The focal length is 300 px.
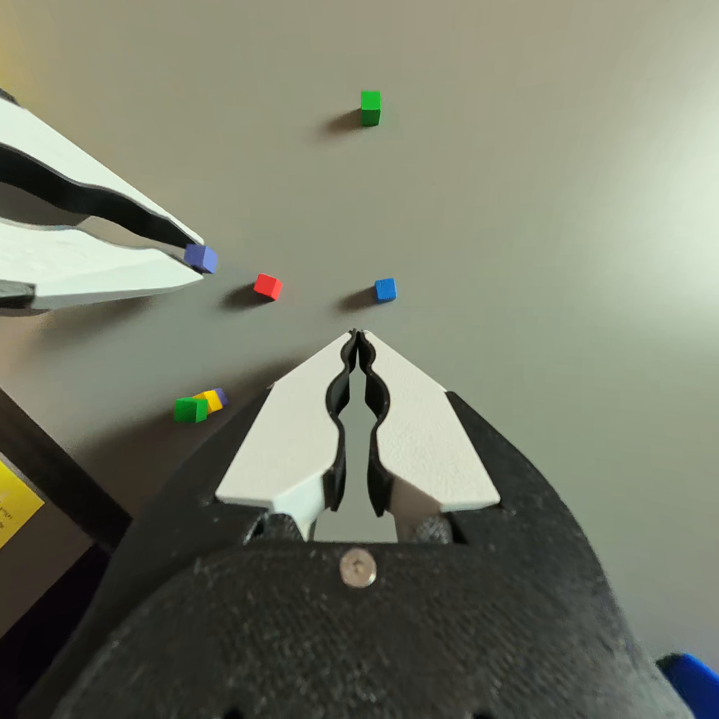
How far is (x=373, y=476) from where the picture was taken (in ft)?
0.256

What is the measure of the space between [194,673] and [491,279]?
7.14 inches

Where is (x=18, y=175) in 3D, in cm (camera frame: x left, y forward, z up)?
(11.3, 10.0, 6.1)

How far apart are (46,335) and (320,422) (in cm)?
18.3

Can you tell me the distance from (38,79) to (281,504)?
0.866 feet

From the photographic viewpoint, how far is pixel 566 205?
168 millimetres

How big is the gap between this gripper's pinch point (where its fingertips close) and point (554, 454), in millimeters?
128

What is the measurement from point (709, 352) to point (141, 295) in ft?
0.948

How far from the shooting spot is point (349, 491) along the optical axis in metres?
0.166

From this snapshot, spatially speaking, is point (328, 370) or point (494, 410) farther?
point (494, 410)

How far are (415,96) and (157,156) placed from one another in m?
0.147

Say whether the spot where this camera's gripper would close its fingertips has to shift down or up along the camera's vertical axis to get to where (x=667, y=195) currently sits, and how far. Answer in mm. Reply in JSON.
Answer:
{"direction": "up", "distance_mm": 77}

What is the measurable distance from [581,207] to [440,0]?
139mm

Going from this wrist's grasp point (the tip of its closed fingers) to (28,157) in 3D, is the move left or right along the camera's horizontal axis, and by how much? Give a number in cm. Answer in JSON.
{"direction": "left", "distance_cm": 10.5}

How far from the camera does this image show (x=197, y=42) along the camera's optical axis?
6.56 inches

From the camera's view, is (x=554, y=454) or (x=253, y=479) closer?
(x=253, y=479)

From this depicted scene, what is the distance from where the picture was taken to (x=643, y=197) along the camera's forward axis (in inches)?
6.63

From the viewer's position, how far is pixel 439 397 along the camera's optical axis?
0.092 meters

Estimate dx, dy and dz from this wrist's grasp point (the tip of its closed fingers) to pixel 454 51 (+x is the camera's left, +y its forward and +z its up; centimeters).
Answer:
(-5.3, 1.5, 15.7)

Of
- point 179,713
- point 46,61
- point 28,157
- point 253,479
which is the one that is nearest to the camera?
point 179,713

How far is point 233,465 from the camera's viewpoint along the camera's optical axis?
7.1 cm

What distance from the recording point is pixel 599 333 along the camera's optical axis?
16.8 centimetres

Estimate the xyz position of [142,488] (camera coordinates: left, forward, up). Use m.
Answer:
(0.119, 0.165, -0.071)

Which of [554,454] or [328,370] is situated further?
[554,454]

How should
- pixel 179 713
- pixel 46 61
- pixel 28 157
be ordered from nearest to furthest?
pixel 179 713, pixel 28 157, pixel 46 61

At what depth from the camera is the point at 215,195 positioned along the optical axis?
0.167 m

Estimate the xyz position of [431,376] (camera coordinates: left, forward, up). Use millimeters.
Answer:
(-40, 168, -9)
